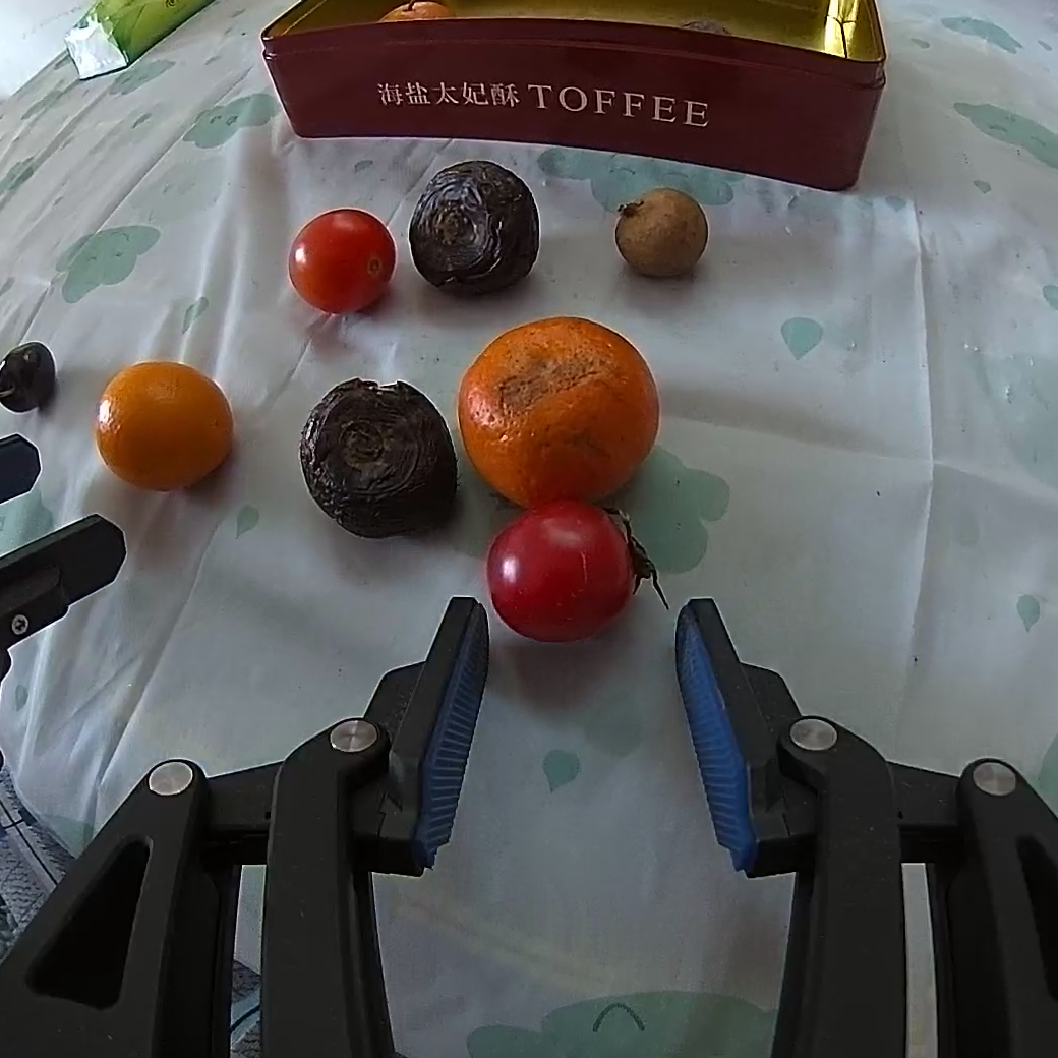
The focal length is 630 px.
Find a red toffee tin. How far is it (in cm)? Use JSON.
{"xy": [574, 96], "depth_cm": 18.6}
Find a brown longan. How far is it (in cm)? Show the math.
Location: (659, 233)
Opposite edges: (614, 233), (708, 233)
Size in pixels = 708 - 614 = 94 px
Physical size: about 2.5 cm
Depth = focal length * physical size / size in pixels = 630 * 2.5 / 94 = 16.8 cm
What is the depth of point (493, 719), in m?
0.12
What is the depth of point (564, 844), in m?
0.11
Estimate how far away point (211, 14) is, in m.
0.35
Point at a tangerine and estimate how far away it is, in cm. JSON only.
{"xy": [560, 407], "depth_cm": 11.9}
